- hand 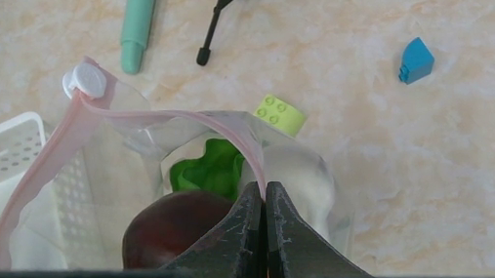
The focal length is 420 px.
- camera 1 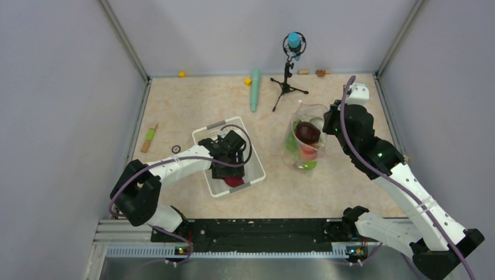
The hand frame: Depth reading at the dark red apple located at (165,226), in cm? 19.8
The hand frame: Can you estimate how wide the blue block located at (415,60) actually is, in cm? 4.1
